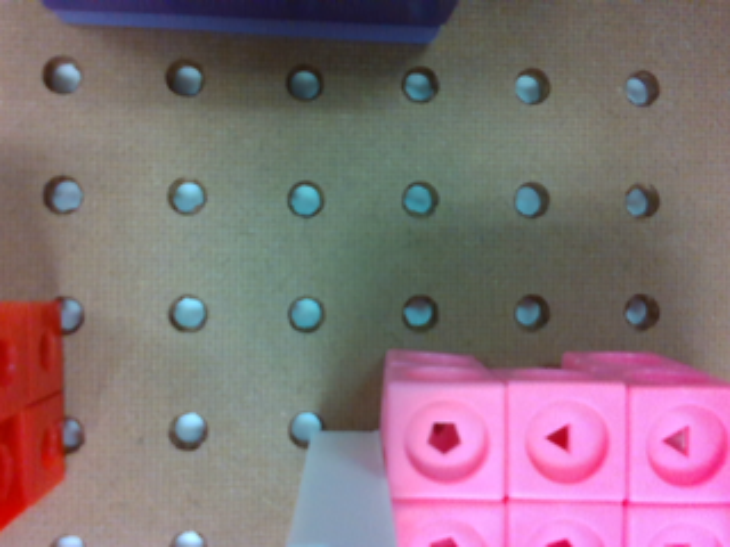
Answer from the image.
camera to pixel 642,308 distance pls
Close to 16.3 centimetres.
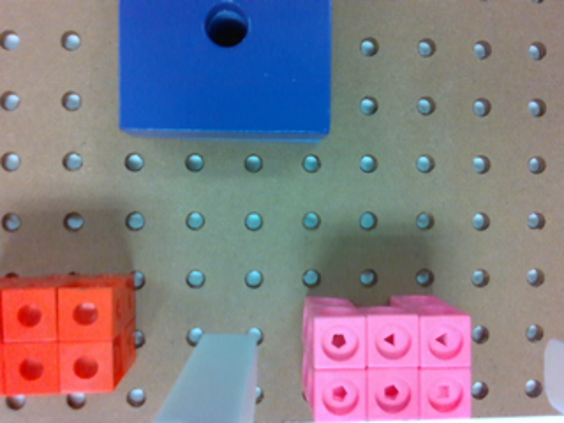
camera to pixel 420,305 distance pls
Close to 22.1 centimetres.
